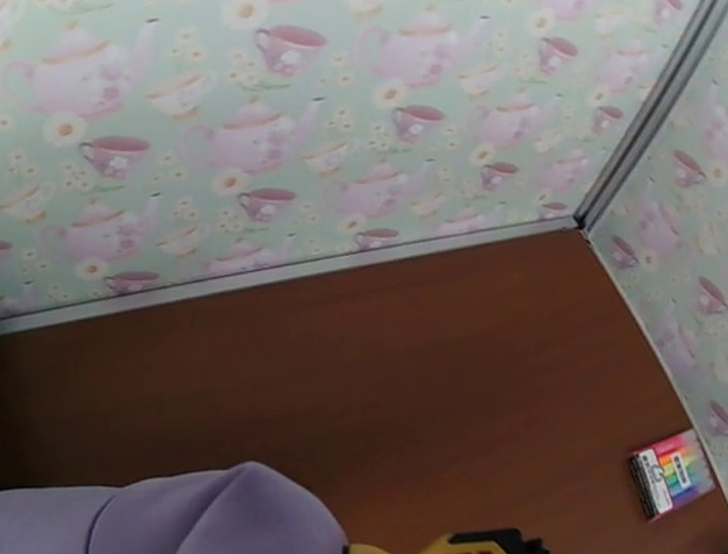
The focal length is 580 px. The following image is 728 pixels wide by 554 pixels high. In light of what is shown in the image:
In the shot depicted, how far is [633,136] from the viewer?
2.608 feet

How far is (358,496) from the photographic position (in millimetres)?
555

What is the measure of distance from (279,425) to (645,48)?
66.7 centimetres

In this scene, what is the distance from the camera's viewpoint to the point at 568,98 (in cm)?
68.9

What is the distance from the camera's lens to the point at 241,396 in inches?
23.29

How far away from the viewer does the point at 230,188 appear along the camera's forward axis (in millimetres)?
594

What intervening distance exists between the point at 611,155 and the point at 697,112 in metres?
0.173

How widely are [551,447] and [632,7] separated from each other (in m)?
0.546

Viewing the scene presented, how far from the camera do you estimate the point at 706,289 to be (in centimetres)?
73.7

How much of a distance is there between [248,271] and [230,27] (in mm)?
340

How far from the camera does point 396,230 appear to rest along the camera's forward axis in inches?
30.50

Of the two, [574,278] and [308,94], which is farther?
[574,278]

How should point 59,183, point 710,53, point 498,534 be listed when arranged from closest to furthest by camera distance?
point 498,534, point 59,183, point 710,53

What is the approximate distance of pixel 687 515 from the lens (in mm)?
615

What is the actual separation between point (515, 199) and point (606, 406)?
1.074ft

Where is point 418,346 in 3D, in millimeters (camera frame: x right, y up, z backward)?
(65, -82, -681)

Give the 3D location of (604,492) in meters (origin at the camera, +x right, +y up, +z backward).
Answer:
(0.296, -0.259, -0.614)

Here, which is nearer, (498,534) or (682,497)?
(498,534)

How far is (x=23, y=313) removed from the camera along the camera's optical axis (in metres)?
0.595

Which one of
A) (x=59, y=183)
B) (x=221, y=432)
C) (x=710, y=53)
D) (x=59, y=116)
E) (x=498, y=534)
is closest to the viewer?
(x=498, y=534)

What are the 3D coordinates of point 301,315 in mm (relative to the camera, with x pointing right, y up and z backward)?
(-73, -44, -670)

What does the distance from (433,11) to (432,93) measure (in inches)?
4.17

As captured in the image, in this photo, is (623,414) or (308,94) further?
(623,414)
